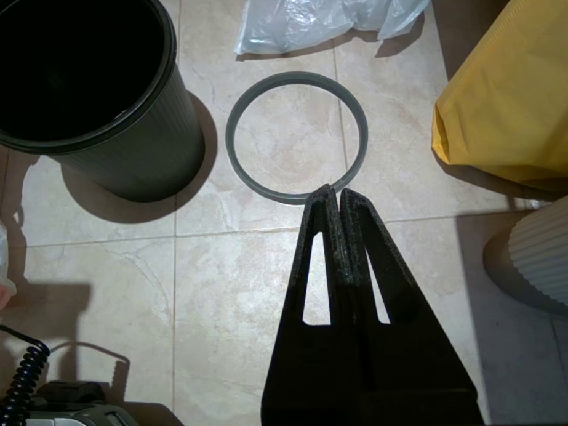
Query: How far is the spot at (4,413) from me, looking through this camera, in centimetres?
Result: 36.7 centimetres
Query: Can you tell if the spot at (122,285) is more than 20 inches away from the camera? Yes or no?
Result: yes
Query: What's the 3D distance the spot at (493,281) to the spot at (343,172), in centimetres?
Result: 31.4 centimetres
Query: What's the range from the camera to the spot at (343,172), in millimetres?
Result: 705 millimetres
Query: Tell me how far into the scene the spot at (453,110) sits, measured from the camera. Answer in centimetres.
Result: 62.4 centimetres
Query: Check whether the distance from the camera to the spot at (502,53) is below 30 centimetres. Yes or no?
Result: no
